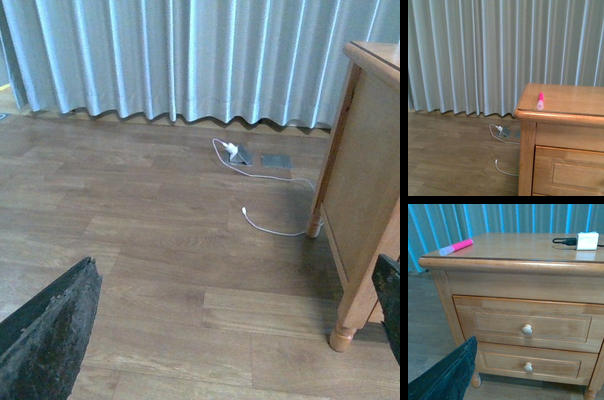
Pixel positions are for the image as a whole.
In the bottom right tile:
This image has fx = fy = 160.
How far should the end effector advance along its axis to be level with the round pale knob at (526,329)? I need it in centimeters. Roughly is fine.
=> 23cm ahead.
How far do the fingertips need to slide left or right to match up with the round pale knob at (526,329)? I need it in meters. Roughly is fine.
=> Around 0.01m to the left.
